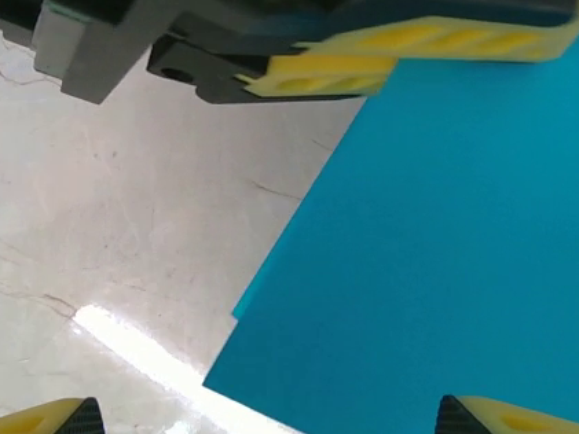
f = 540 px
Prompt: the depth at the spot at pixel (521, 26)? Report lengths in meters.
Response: 0.079 meters

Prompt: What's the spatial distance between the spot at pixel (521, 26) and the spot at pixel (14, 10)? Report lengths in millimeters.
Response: 77 millimeters

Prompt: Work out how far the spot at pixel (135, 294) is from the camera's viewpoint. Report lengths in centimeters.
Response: 16.5 centimeters

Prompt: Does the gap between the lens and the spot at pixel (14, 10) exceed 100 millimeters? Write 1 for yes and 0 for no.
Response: 0

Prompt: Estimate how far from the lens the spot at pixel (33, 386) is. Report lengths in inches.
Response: 6.8 inches

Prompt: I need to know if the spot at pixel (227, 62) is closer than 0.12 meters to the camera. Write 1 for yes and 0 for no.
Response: 1

